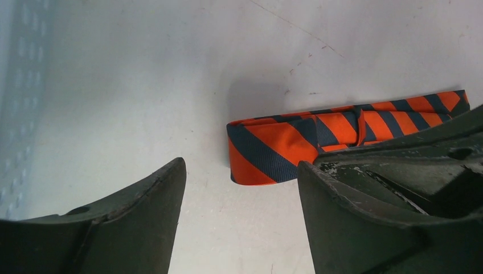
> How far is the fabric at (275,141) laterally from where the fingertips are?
Should be 27 millimetres right.
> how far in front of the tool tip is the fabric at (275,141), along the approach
About 34 millimetres.
